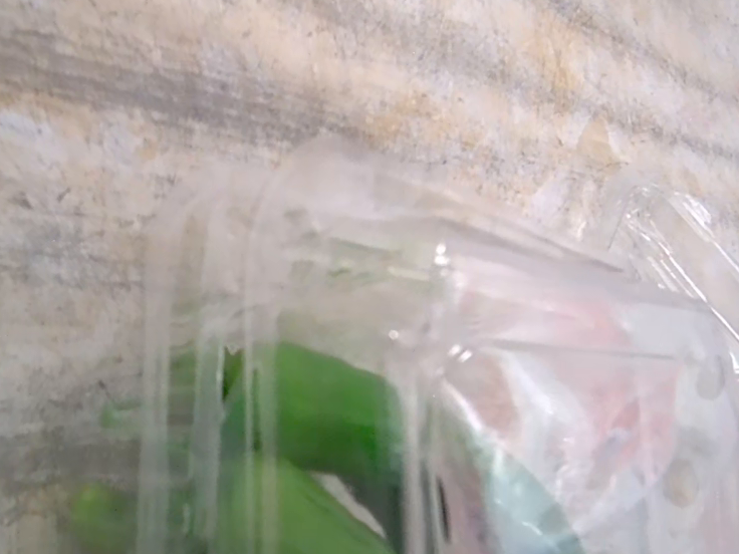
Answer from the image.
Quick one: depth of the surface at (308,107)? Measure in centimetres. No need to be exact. 19 centimetres
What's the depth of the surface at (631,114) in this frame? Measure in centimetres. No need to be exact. 38 centimetres
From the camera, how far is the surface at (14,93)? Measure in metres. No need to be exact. 0.12 metres
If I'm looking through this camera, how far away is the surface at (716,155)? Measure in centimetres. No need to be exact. 47 centimetres
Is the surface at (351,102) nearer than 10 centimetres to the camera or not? no
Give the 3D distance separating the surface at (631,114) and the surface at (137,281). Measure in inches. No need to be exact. 12 inches
